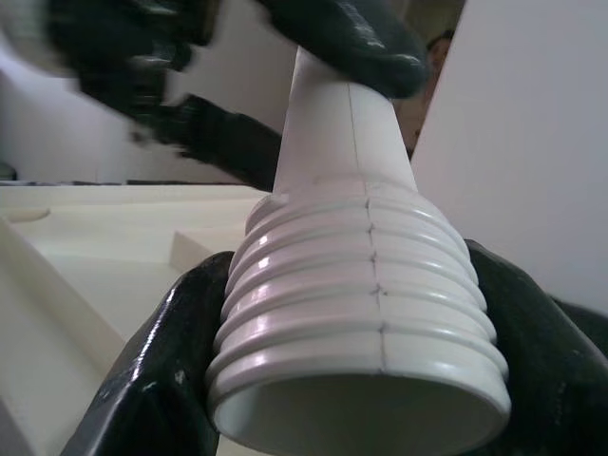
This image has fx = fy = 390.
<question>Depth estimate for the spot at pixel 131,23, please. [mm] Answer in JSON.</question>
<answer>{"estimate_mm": 106}</answer>
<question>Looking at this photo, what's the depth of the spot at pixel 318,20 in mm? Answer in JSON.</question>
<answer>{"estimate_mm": 76}</answer>
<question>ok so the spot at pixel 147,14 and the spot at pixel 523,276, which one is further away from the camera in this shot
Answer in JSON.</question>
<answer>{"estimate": "spot at pixel 147,14"}</answer>
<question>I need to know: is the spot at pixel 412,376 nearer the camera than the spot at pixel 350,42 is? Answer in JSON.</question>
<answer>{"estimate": true}</answer>
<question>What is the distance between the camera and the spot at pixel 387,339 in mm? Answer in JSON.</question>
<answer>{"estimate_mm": 50}</answer>
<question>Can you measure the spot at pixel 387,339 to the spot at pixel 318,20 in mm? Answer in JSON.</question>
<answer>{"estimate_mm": 62}</answer>
